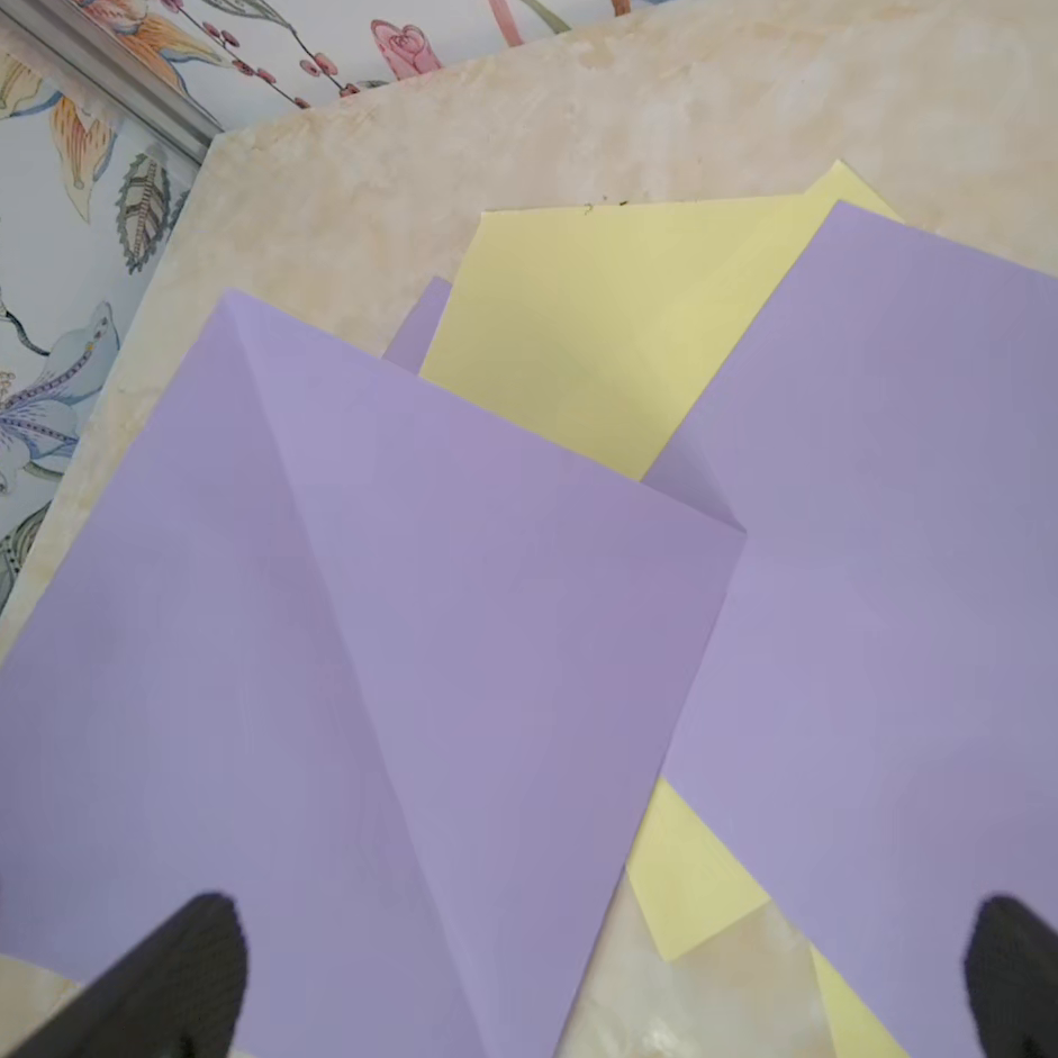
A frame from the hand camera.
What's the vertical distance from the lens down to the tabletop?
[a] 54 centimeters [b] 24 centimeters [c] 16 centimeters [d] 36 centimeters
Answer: [b]
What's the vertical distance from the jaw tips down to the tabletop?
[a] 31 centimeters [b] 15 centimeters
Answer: [b]
